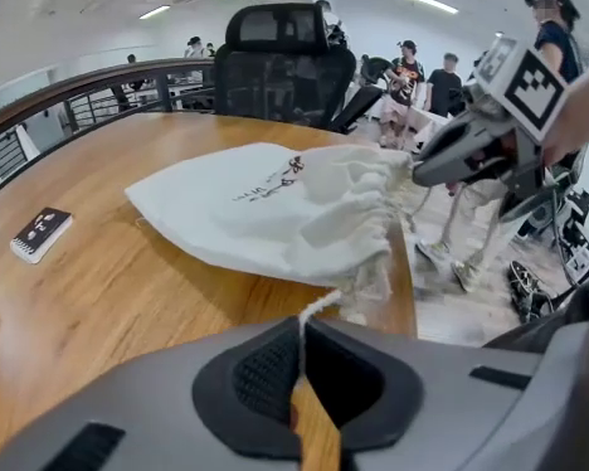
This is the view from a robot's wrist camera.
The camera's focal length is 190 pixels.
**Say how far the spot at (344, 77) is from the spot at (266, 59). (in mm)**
It comes to 269 millimeters.

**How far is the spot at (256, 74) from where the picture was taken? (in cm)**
Roughly 52.1 centimeters from the viewpoint.

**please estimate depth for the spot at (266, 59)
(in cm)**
It's roughly 48.2 centimeters from the lens.

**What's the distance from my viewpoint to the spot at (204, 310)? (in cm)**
Estimated at 13.3 centimeters.

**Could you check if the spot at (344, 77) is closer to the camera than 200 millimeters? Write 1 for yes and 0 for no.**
0

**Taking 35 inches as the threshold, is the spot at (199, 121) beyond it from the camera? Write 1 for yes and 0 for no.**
0

